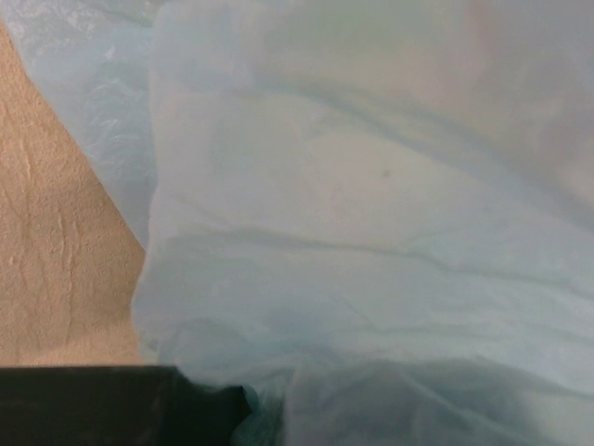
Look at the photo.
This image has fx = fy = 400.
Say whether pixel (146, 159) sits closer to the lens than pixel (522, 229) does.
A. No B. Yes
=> B
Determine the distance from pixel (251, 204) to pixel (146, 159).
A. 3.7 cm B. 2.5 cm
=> A
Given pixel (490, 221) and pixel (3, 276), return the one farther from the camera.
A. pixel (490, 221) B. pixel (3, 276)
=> A
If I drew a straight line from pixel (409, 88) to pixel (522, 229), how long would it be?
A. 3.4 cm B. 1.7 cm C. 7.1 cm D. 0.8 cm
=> C
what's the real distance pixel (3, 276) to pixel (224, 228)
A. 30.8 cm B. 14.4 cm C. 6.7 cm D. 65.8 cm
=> C
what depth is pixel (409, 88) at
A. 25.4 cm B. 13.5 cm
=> B
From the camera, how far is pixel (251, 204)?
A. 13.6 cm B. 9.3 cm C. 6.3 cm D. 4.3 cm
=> A
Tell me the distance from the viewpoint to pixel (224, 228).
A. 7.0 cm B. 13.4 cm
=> B
